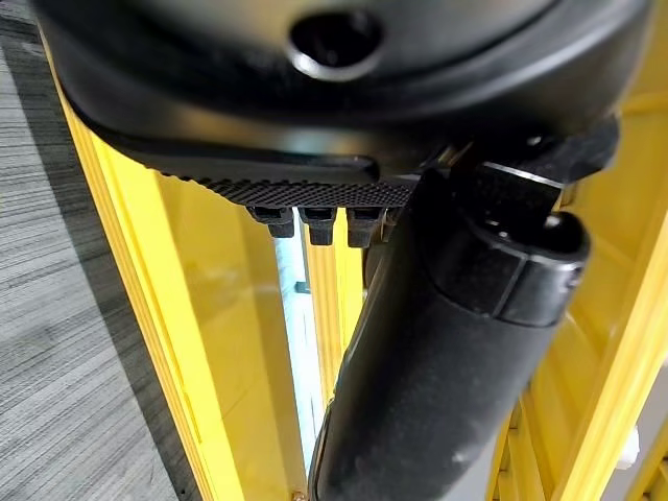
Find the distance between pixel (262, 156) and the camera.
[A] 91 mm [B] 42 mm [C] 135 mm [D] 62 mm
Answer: D
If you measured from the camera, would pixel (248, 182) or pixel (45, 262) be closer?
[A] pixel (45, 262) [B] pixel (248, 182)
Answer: B
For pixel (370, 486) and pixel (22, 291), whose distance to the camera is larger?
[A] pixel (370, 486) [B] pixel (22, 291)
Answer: B
